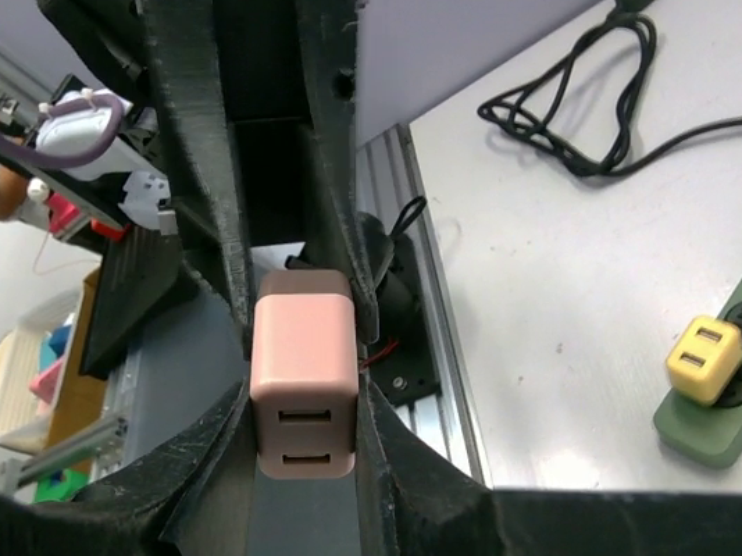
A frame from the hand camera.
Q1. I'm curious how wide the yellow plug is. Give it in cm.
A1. 4.2 cm

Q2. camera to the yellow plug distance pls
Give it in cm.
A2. 31.6 cm

